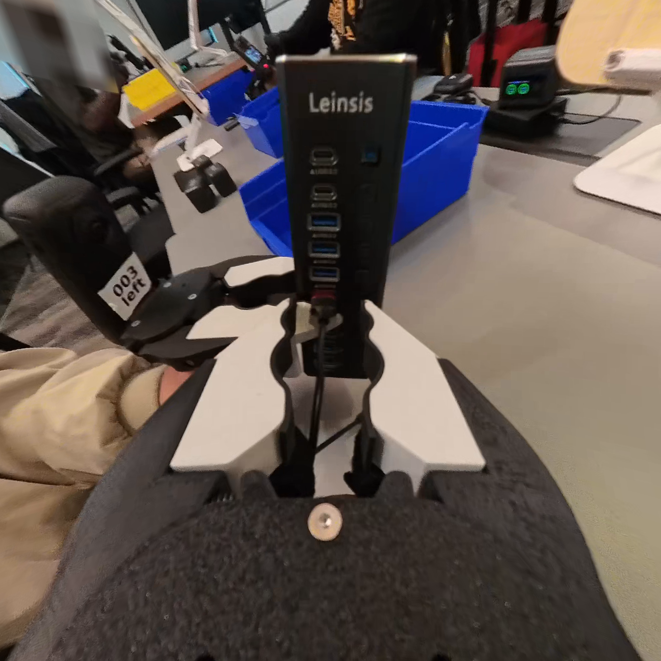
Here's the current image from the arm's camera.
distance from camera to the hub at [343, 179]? 4.7 inches
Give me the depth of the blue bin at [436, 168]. 13.5 inches
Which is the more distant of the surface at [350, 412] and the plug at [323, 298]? the surface at [350, 412]
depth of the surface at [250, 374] 3.4 inches
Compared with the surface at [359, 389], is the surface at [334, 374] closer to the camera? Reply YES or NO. YES
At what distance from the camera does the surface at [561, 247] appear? 12.1 inches
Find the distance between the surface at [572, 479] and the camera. 7.7 inches
